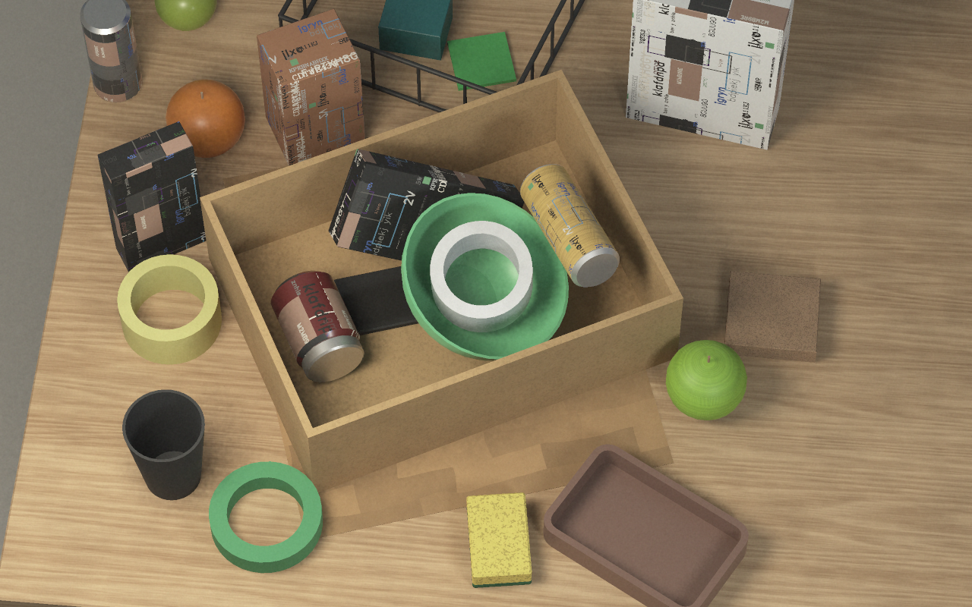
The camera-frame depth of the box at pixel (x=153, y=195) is 3.18m.
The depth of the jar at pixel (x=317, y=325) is 3.16m.
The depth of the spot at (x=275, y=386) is 3.14m.
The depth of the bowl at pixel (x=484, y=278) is 3.21m.
